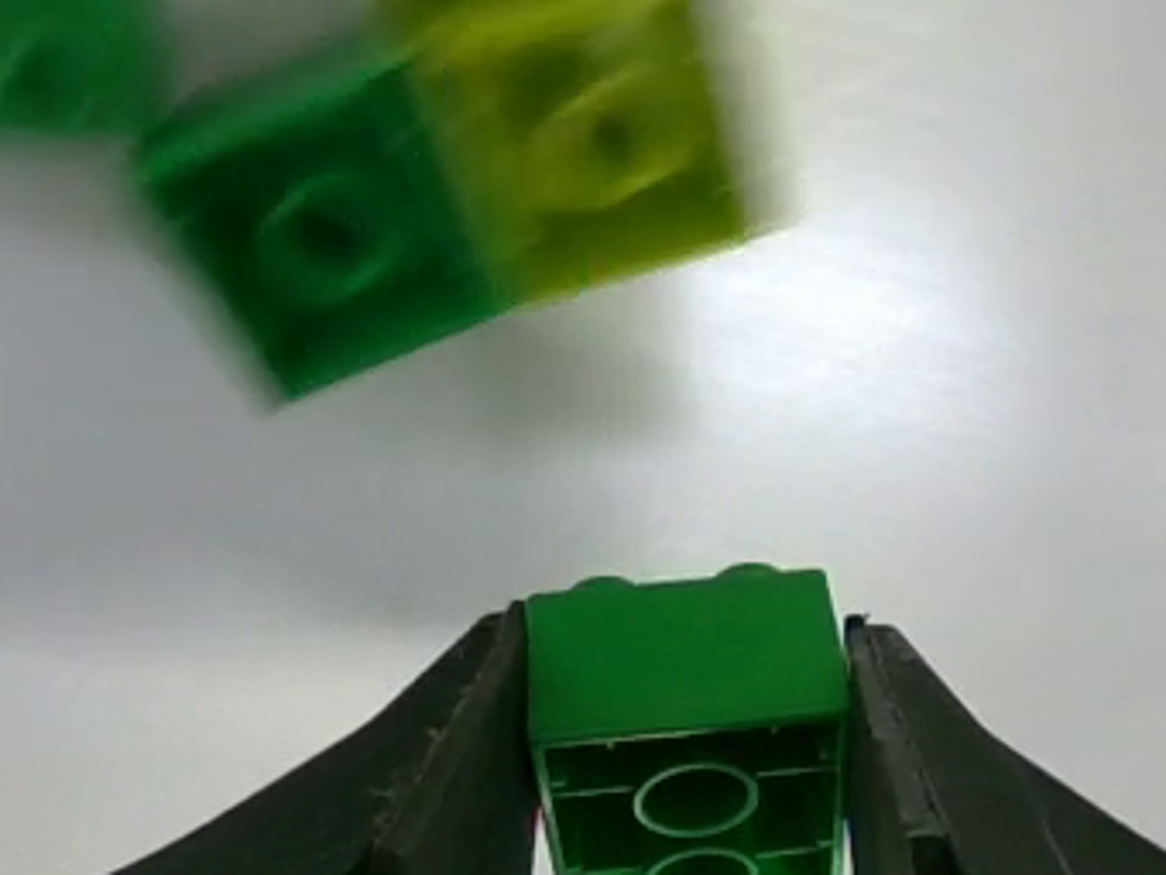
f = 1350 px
(1) The dark green studded plastic brick at 300,187 stays where it is. Does the small dark green lego at 687,701 need to move up or down in the image to get there?
Solution: up
(2) width of the dark green studded plastic brick at 300,187 less than 5cm? (yes/no)
Solution: yes
(3) Tell me which way the dark green studded plastic brick at 300,187 should move sideways to be centred in the frame.
Solution: right
(4) The dark green studded plastic brick at 300,187 stays put; if you carried the small dark green lego at 687,701 there, would you move it right or left across the image?
Solution: left
